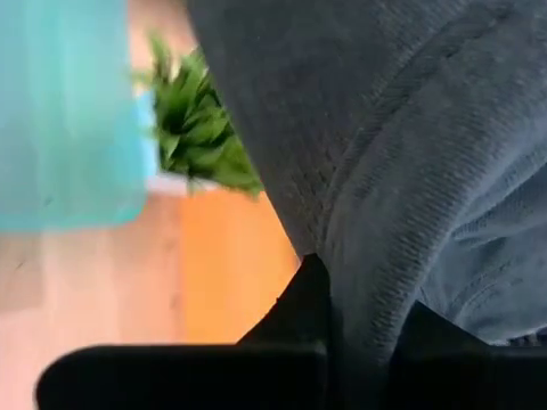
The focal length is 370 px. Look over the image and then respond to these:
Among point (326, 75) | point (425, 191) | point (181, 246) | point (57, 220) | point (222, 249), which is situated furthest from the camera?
point (222, 249)

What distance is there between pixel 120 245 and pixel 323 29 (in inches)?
10.19

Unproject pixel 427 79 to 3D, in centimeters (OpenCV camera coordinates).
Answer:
(3.3, -2.7, 7.6)

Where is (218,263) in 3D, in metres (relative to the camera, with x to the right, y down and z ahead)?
(-0.057, 0.062, 0.389)

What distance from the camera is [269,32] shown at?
0.10m

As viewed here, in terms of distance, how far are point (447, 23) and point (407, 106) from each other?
2.2 centimetres

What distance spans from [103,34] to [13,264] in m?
0.21

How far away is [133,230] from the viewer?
1.030ft

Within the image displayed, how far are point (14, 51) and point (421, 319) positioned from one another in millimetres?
315

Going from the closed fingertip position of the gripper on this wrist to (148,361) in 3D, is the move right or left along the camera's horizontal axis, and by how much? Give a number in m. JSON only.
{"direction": "left", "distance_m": 0.029}

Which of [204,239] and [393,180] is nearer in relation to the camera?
[393,180]

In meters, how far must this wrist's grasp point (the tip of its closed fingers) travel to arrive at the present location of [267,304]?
0.35

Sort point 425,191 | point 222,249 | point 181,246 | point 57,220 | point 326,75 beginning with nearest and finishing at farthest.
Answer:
point 425,191
point 326,75
point 57,220
point 181,246
point 222,249

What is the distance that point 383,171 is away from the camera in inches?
2.96

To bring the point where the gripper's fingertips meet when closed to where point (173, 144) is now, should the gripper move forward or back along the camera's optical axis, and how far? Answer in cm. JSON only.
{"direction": "forward", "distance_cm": 12.3}

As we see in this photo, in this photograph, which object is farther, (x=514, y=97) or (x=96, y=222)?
(x=96, y=222)

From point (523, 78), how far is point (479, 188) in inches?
0.94

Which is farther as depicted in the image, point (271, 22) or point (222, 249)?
point (222, 249)

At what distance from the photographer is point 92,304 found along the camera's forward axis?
0.27m

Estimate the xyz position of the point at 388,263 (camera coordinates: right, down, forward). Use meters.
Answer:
(0.021, 0.011, 0.066)

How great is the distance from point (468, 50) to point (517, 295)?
0.14 metres

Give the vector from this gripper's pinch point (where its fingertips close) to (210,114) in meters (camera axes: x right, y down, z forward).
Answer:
(-0.056, -0.075, 0.122)

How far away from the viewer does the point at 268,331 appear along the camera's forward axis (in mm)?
62

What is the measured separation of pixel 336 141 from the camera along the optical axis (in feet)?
0.31

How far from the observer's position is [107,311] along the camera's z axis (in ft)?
0.92

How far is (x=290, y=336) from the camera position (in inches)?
2.38

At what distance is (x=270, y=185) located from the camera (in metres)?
0.11
